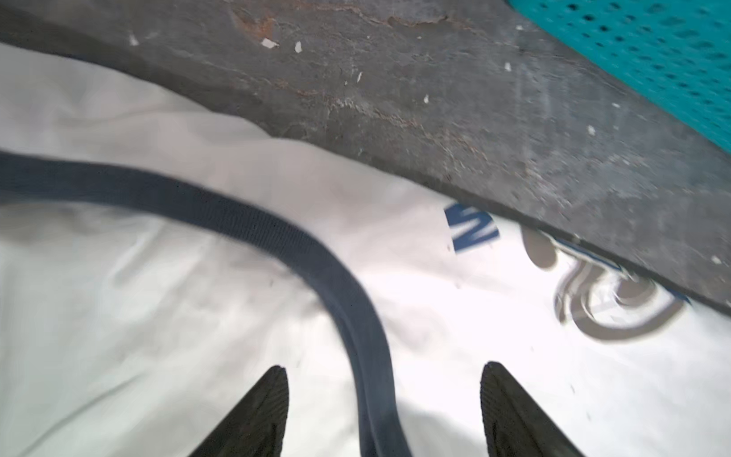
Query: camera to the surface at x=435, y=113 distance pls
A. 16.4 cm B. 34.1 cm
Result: A
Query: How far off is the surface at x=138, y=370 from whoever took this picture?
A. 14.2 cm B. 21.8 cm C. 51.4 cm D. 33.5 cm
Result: A
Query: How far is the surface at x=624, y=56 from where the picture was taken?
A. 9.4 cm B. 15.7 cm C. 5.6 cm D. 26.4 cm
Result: B
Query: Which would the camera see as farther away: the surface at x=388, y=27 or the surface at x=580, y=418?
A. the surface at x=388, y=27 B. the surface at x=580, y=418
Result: B
